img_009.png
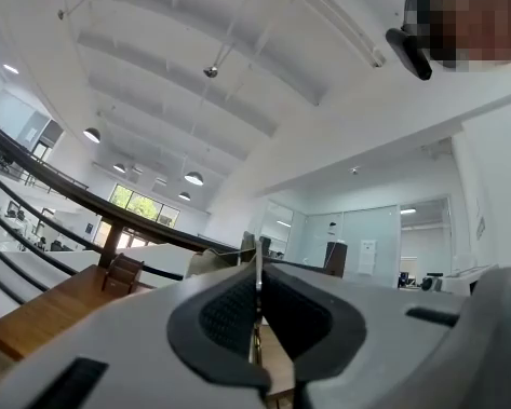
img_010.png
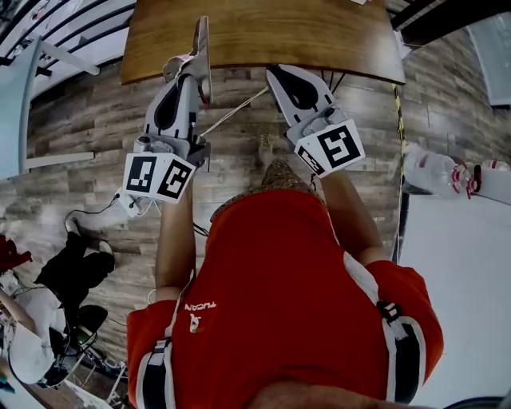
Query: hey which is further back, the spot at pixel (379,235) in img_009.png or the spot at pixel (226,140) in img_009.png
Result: That's the spot at pixel (226,140) in img_009.png.
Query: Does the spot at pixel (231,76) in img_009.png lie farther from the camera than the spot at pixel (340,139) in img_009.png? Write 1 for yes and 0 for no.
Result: 1
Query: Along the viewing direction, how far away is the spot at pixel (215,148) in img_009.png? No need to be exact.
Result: Close to 476 centimetres.
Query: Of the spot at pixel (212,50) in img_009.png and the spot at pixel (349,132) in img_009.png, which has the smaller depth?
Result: the spot at pixel (349,132) in img_009.png
